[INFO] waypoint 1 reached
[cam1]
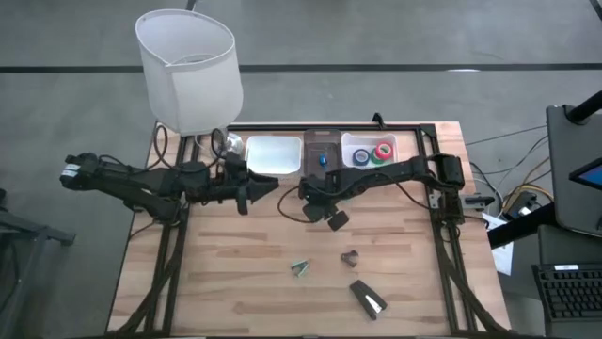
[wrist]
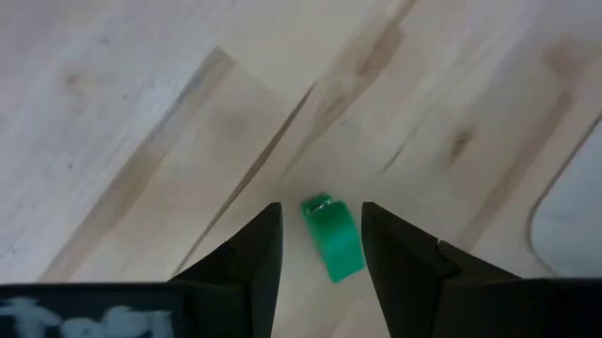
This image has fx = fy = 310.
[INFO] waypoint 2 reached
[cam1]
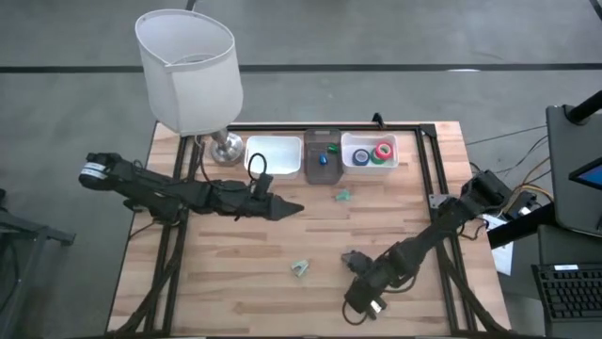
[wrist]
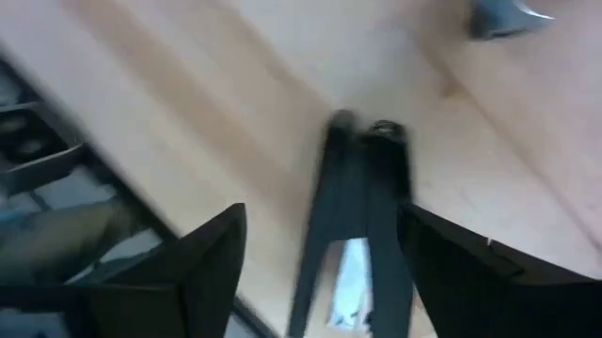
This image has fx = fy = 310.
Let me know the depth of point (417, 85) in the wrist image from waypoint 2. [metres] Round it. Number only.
0.13

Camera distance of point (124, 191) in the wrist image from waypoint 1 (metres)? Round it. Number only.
0.13

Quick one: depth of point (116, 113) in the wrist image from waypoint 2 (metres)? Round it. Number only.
0.20

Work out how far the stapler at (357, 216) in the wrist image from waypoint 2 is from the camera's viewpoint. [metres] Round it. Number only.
0.15

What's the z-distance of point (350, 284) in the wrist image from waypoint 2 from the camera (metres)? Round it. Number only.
0.17

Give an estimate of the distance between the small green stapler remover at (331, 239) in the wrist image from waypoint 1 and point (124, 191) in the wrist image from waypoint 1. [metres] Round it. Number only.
0.09

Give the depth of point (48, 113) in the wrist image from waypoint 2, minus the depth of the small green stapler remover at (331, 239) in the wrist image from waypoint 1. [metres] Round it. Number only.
0.07

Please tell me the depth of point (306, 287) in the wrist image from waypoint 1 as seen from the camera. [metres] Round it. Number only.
0.16

